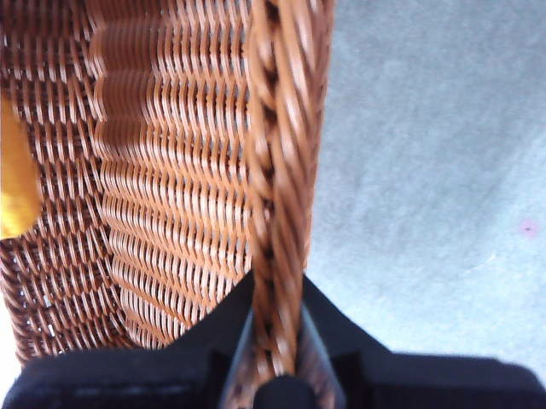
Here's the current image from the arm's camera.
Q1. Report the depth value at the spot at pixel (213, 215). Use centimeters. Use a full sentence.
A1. Relative to the camera, the spot at pixel (213, 215) sits at a depth of 18.4 cm.

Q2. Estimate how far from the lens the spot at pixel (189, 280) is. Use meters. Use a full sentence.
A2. The spot at pixel (189, 280) is at a depth of 0.200 m.

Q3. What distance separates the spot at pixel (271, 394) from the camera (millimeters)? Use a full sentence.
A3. From where the picture was taken, the spot at pixel (271, 394) is about 65 mm away.

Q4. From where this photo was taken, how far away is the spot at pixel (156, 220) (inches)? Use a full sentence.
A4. From where the picture was taken, the spot at pixel (156, 220) is about 8.3 in away.

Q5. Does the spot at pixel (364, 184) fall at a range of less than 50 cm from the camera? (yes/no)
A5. Yes.

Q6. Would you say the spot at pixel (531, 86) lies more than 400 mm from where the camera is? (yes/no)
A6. No.

